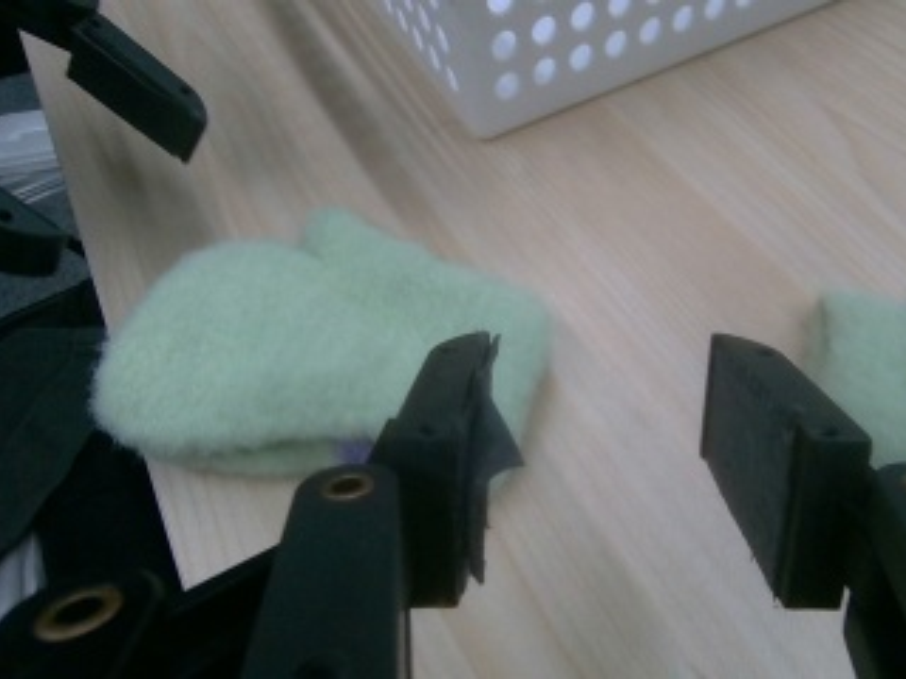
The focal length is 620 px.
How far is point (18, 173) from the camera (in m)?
1.081
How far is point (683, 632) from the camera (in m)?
0.142
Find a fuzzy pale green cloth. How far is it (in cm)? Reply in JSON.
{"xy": [267, 352], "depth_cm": 15.5}
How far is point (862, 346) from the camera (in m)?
0.161
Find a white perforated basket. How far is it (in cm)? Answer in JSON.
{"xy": [519, 57], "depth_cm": 20.6}
